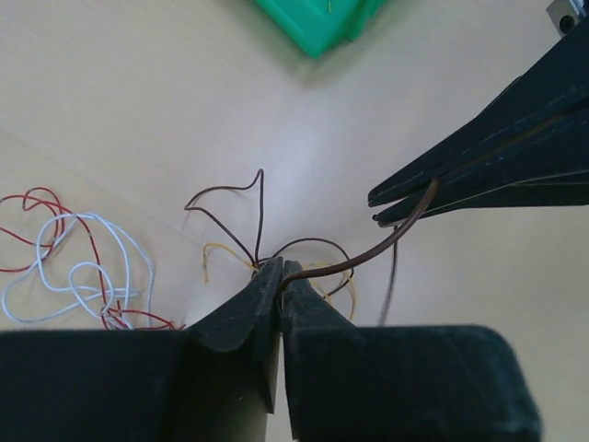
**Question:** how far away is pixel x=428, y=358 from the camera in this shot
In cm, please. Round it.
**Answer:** That's 3 centimeters.

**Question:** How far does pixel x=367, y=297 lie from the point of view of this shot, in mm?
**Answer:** Roughly 270 millimeters.

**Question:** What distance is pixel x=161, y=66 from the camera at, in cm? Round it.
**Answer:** 28 centimeters from the camera.

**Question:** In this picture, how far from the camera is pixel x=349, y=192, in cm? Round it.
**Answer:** 28 centimeters.

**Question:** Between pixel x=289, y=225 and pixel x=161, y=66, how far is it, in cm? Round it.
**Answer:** About 16 centimeters, straight-line.

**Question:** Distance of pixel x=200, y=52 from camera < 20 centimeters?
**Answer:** no

